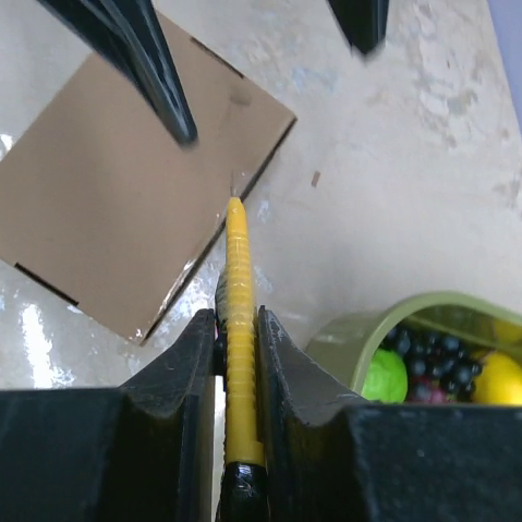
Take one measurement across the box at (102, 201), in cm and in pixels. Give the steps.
Actual size: about 25.8 cm
Endpoints: (45, 285), (208, 50)
Size in the image = sqrt((208 - 45)^2 + (285 - 50)^2) = 286 px
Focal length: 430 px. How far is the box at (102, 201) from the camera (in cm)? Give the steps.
Depth = focal length * actual size / size in the image = 430 * 25.8 / 286 = 38.8 cm
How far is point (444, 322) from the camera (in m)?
0.40
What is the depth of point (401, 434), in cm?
3.3
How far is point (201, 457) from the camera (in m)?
0.08
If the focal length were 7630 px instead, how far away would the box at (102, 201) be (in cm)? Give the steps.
Depth = focal length * actual size / size in the image = 7630 * 25.8 / 286 = 688.3 cm
